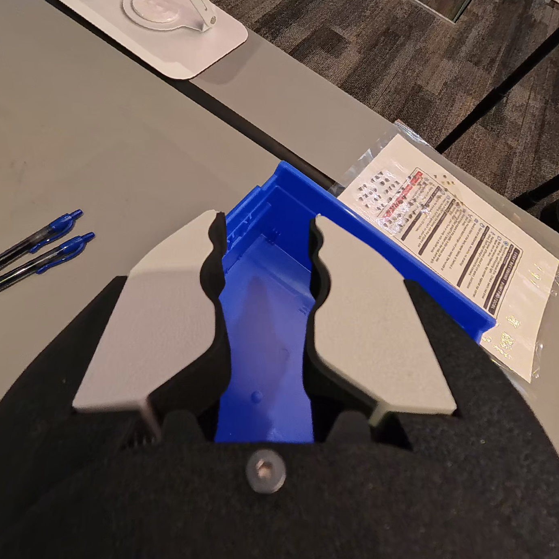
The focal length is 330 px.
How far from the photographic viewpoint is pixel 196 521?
47 mm

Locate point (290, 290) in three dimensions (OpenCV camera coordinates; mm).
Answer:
(10, 9, 337)

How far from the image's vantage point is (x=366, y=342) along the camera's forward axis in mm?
76

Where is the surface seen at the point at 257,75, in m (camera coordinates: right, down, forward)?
(-0.031, -0.286, 0.426)

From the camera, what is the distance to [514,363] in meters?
0.379

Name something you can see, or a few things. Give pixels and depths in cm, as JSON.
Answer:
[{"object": "table", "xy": [48, 128], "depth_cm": 32.0}]

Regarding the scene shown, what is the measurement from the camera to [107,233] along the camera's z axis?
30.6 cm

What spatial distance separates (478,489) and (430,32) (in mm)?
2615

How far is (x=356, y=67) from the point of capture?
63.58 inches

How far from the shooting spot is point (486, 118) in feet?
5.710

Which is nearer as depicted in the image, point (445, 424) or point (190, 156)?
point (445, 424)

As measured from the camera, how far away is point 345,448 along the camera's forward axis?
0.055 meters

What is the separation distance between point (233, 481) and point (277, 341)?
0.877ft

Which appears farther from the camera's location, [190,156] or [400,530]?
[190,156]

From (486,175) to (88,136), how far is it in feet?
5.816

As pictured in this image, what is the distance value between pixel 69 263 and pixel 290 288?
0.208 m

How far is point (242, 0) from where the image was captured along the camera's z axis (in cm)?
156.6
